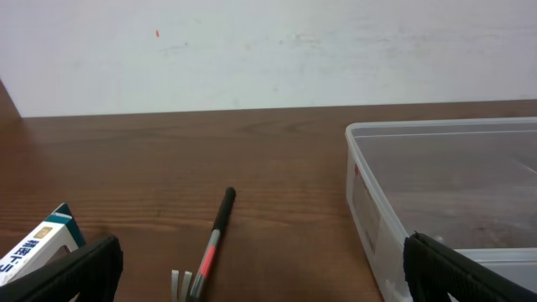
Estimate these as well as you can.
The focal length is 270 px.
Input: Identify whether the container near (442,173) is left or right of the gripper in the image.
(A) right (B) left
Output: A
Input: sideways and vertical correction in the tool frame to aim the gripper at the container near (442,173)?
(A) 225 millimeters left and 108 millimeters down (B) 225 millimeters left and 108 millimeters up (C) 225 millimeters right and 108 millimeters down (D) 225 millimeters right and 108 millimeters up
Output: C
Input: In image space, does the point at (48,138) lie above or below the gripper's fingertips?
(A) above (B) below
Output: A
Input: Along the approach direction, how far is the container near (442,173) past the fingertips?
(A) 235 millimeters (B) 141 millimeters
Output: A
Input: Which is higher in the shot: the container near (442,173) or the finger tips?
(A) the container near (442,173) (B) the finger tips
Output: A
